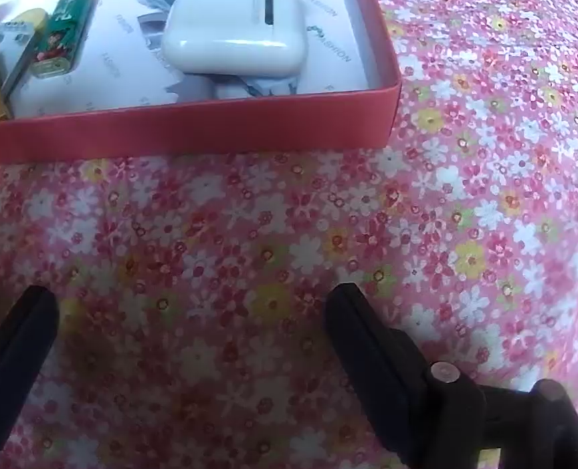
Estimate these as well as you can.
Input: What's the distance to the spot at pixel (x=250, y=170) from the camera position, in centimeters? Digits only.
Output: 14.7
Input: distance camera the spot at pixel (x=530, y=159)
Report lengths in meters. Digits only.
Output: 0.146
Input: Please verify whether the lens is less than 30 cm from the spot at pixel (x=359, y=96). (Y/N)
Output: Y
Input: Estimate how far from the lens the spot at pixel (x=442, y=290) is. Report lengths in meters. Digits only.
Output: 0.128
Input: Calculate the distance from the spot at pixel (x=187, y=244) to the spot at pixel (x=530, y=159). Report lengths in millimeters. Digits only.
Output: 138
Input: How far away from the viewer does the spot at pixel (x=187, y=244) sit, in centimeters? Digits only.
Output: 13.4
